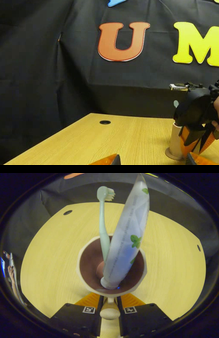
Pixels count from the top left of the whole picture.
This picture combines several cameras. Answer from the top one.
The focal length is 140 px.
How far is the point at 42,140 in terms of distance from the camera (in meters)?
0.594

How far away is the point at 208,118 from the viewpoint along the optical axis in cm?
19.6

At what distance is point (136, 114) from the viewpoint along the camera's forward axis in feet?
2.264

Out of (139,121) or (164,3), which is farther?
(164,3)

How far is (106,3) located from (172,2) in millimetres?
426

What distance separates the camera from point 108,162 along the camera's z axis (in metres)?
0.121

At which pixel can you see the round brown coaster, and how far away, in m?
(172, 156), 0.270 m

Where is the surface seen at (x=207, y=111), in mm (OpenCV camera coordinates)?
(170, 55, 192)

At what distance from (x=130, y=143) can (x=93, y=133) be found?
5.44 inches

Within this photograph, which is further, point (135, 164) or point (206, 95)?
point (135, 164)

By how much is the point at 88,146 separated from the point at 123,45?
1.918 ft

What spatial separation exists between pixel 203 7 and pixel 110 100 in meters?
0.876

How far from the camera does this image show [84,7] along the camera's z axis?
767 mm

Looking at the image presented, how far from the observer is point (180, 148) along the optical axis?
0.257m

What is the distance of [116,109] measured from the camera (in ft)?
2.350

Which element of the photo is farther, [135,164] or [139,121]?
[139,121]

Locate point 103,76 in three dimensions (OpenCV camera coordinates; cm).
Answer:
(-3.1, -3.6, 72.2)

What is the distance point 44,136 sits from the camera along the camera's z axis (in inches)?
24.03
